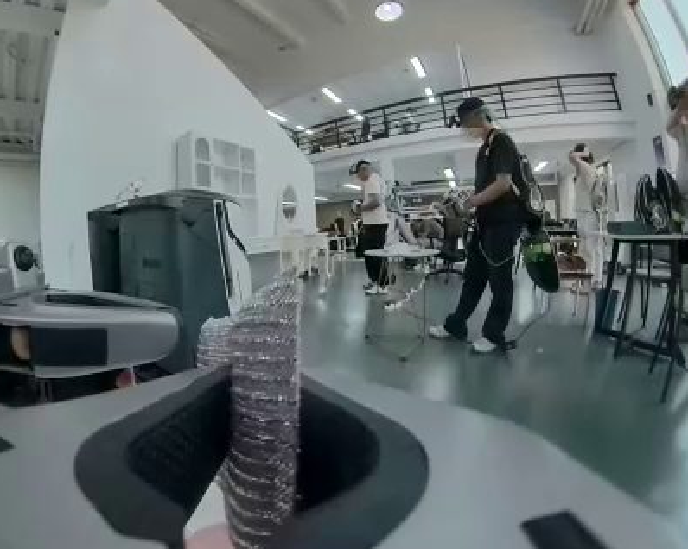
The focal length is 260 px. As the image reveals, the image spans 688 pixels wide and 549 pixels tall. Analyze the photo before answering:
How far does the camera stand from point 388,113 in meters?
5.409

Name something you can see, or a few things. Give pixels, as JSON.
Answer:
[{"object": "scrubber", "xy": [253, 335]}]

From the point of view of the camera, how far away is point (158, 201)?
3.003ft

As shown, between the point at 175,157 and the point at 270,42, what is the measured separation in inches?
194.80

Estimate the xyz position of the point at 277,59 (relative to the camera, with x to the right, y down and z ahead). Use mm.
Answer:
(-1326, -5401, 5136)

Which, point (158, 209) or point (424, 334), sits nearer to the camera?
point (158, 209)

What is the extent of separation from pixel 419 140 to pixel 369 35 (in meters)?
2.679

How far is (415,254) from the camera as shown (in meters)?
1.569

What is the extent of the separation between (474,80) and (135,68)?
20.424ft

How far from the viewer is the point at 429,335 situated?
2.025 m

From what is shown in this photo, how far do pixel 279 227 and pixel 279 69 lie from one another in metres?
4.866

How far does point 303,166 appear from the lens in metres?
4.183

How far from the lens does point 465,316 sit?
1.900 meters

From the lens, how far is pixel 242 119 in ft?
9.145

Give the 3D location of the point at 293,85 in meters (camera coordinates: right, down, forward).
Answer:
(-0.997, -4.674, 5.416)

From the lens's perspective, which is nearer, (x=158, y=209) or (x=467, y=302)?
(x=158, y=209)

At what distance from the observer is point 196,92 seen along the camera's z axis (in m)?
2.097

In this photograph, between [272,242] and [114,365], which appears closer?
[114,365]
